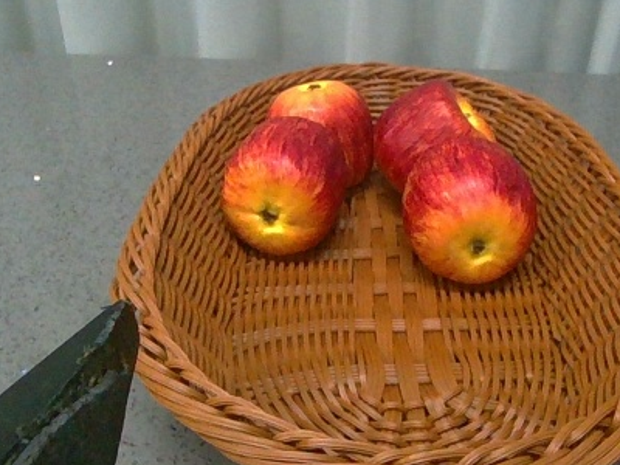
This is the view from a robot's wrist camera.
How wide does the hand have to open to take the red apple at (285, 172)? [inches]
2.4
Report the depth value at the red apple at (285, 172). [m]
0.302
